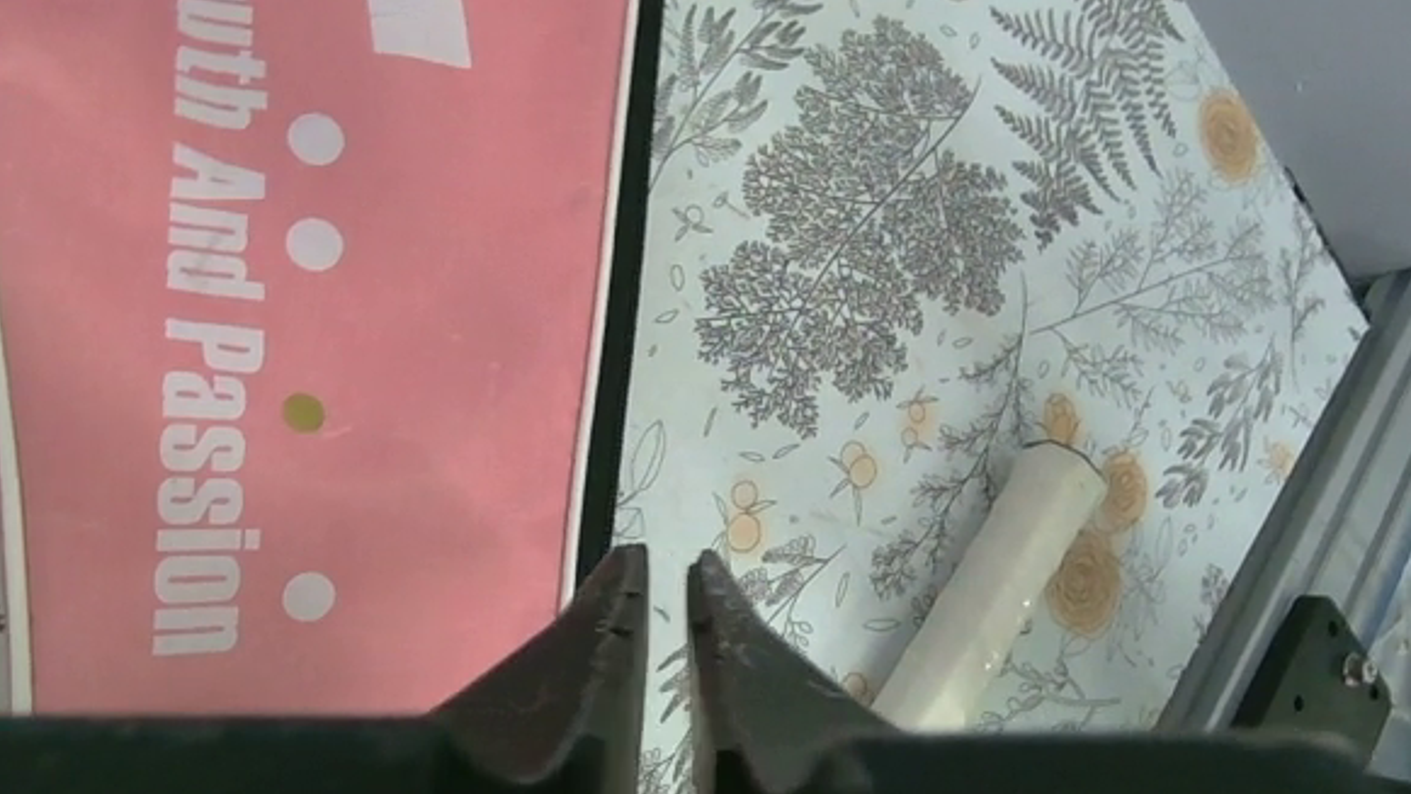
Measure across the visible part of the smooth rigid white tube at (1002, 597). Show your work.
Physical size ≈ 2.6 cm
Endpoints: (957, 571), (1030, 614)
Size in pixels = sqrt((1030 - 957)^2 + (614 - 571)^2) = 85 px
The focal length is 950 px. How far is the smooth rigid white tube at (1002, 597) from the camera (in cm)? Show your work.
Depth = focal length * physical size / size in pixels = 950 * 2.6 / 85 = 29.1 cm
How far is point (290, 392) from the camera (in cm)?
19.2
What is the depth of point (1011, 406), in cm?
32.8
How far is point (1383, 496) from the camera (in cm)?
43.4
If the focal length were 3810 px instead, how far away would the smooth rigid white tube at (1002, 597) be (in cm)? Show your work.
Depth = focal length * physical size / size in pixels = 3810 * 2.6 / 85 = 116.5 cm
